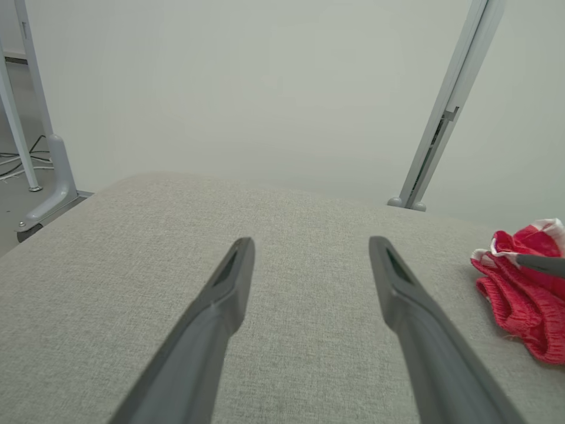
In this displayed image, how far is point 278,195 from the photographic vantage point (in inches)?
17.79

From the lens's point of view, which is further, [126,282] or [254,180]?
[254,180]

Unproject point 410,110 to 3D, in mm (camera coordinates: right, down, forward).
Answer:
(315, -252, 684)

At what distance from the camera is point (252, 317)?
23.6 cm

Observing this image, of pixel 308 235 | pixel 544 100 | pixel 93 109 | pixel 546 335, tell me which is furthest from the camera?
pixel 93 109

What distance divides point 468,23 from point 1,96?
128.2 cm

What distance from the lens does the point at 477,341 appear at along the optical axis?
230 millimetres

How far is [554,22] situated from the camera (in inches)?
21.41

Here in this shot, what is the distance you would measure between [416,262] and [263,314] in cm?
19.1

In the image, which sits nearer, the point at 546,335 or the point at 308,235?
the point at 546,335

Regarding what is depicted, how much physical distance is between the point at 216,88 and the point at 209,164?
0.20m

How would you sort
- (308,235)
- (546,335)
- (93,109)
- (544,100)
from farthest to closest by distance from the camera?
1. (93,109)
2. (544,100)
3. (308,235)
4. (546,335)

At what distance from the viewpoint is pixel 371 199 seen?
2.648 ft

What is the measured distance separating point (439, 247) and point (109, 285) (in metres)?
0.37

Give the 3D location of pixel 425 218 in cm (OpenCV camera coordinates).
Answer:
(22.9, 1.0, 43.8)

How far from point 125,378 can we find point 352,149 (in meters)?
0.69

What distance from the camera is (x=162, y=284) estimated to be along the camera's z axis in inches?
10.33

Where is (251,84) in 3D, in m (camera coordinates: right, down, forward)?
(-0.073, -0.308, 0.718)

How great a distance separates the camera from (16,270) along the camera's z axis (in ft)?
0.90

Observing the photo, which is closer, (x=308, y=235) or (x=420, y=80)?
(x=308, y=235)

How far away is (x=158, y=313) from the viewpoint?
0.772ft

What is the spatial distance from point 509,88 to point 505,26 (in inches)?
5.28

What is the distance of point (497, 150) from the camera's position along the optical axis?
690 mm
